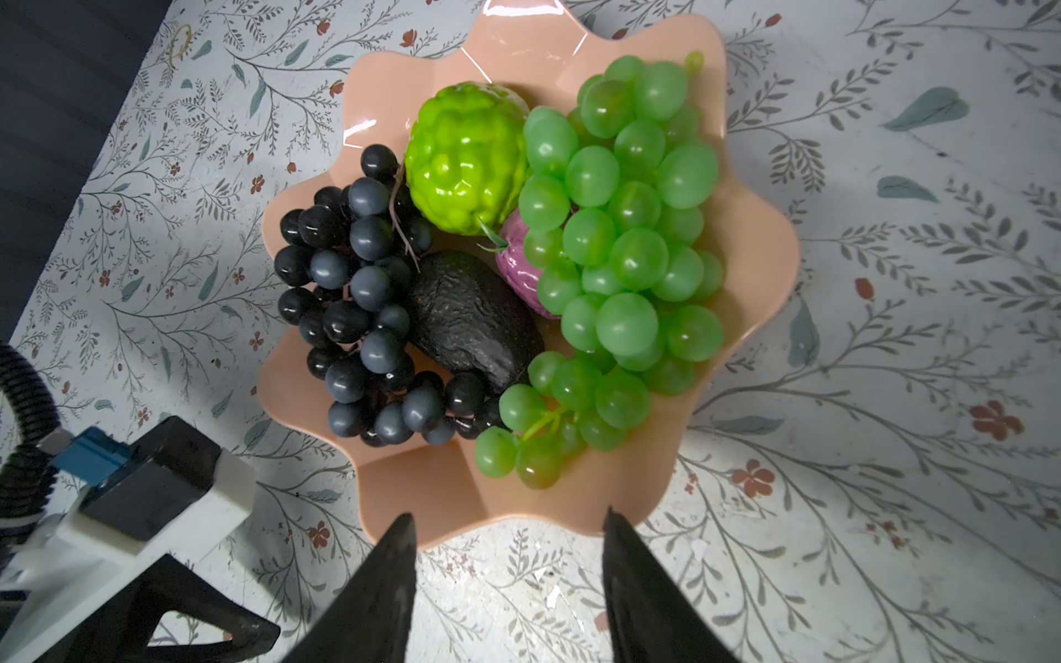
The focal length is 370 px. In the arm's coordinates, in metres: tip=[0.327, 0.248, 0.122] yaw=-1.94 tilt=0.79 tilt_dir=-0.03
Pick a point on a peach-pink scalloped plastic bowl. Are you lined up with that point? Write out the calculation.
Peach-pink scalloped plastic bowl: at (528, 49)
Where the gripper would land if lowered straight down: (552, 500)
Error right in the picture ≈ -0.005 m
Error up in the picture ≈ 0.208 m
Picture right, in the arm's axes = (cos(yaw), sin(yaw)) = (cos(-1.94), sin(-1.94)) = (-0.361, -0.933)
Picture up, in the arm's axes = (-sin(yaw), cos(yaw)) = (0.933, -0.361)
Move = error right * picture right + error up * picture up = -0.005 * (-0.361, -0.933) + 0.208 * (0.933, -0.361) = (0.196, -0.070) m
New position = tip + move = (0.327, 0.248) + (0.196, -0.070) = (0.523, 0.178) m
Length of the move = sqrt(0.196^2 + (-0.070)^2) = 0.208 m
Lined up (within 0.02 m)? 0.208 >= 0.02, so no
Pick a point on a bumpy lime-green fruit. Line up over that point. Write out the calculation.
Bumpy lime-green fruit: at (466, 153)
Where the gripper would land if lowered straight down: (552, 500)
Error right in the picture ≈ -0.029 m
Error up in the picture ≈ 0.135 m
Picture right, in the arm's axes = (cos(yaw), sin(yaw)) = (cos(-1.94), sin(-1.94)) = (-0.361, -0.933)
Picture up, in the arm's axes = (-sin(yaw), cos(yaw)) = (0.933, -0.361)
Move = error right * picture right + error up * picture up = -0.029 * (-0.361, -0.933) + 0.135 * (0.933, -0.361) = (0.136, -0.022) m
New position = tip + move = (0.327, 0.248) + (0.136, -0.022) = (0.463, 0.226) m
Length of the move = sqrt(0.136^2 + (-0.022)^2) = 0.138 m
Lined up to begin with (within 0.02 m)? 0.138 >= 0.02, so no
